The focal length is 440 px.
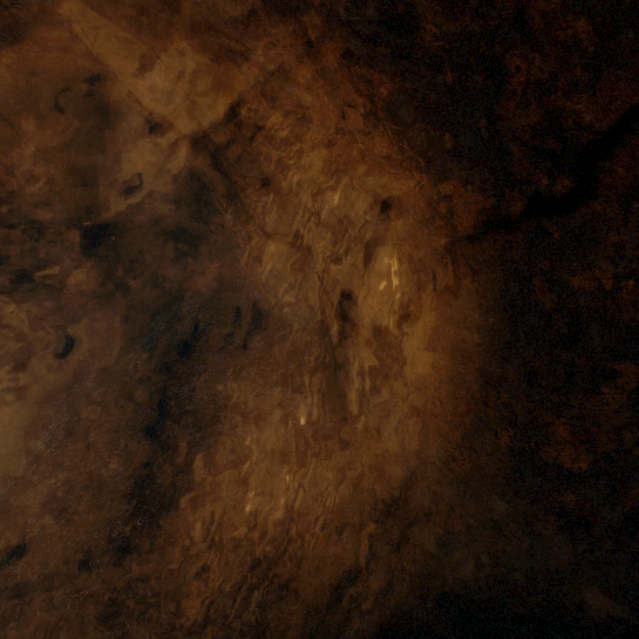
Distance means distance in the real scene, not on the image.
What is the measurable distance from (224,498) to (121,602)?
0.95 meters

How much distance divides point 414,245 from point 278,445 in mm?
2017

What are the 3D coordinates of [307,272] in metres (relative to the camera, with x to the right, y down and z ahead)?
(-0.13, -0.50, 4.79)

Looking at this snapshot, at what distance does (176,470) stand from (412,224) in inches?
114

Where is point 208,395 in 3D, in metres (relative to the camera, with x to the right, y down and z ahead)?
(-1.14, 0.78, 4.50)

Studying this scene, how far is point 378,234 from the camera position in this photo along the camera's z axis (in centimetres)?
338

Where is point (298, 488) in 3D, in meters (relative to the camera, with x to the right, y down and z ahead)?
(-0.16, 1.31, 3.36)

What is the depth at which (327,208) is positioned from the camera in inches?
145

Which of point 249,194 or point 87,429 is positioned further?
point 87,429

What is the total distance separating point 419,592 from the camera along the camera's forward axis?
248cm

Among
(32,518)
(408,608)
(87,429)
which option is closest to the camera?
(408,608)

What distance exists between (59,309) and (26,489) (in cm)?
213

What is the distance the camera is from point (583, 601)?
86.2 inches

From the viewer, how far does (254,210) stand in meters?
4.41

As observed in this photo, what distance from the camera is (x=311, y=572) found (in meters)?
2.78

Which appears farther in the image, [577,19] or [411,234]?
[411,234]

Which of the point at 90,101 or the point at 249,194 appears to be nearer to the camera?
the point at 249,194

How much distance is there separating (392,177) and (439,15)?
3.50 feet

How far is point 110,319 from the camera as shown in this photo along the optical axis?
568cm

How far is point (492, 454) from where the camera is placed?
7.62 feet

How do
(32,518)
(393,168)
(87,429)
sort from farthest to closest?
(87,429)
(32,518)
(393,168)

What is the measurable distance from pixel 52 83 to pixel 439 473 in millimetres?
4966

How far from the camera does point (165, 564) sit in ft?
10.4
